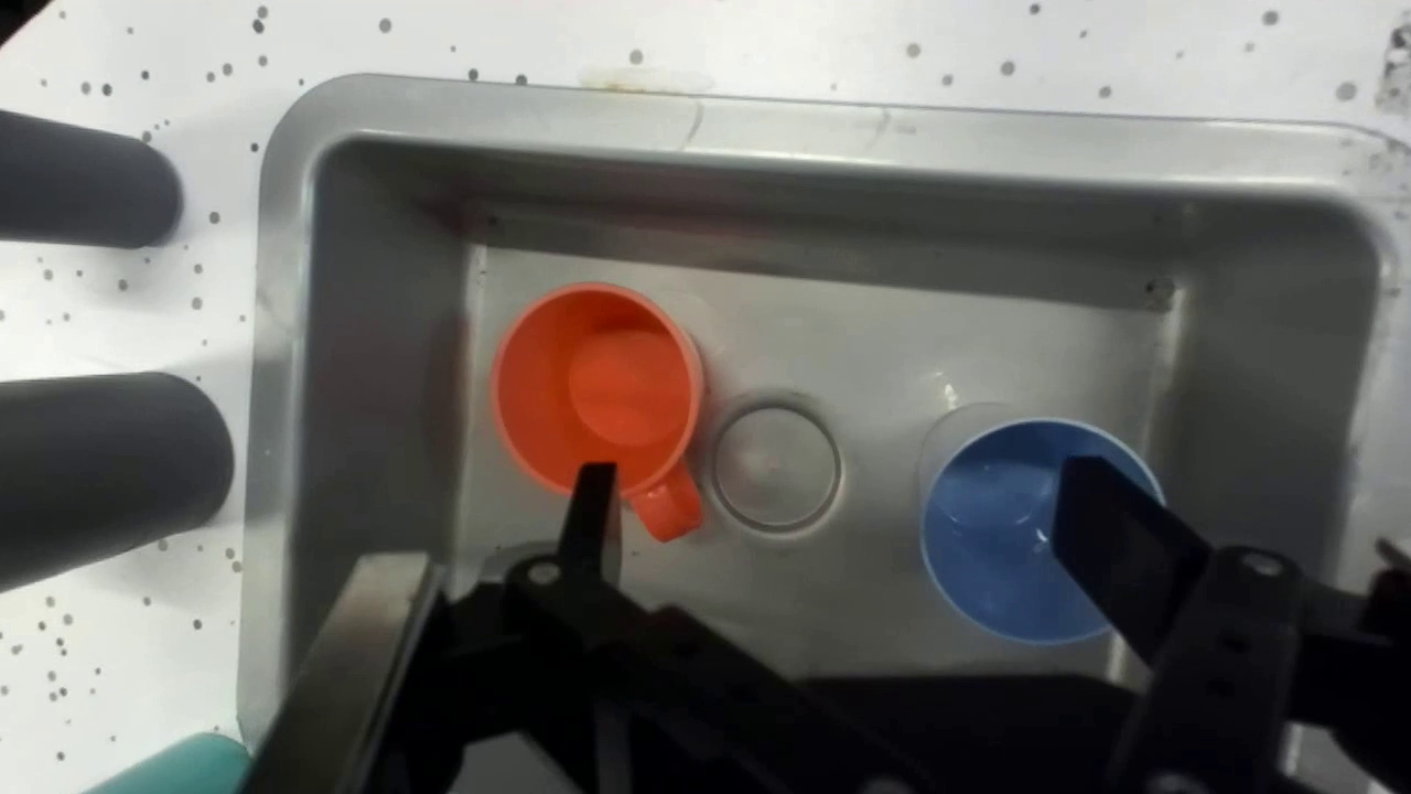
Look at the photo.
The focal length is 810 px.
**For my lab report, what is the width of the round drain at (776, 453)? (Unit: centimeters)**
3.9cm

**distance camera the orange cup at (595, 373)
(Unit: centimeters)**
25.8cm

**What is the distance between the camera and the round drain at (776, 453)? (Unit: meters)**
0.253m

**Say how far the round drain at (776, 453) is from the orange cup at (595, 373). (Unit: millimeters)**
63mm

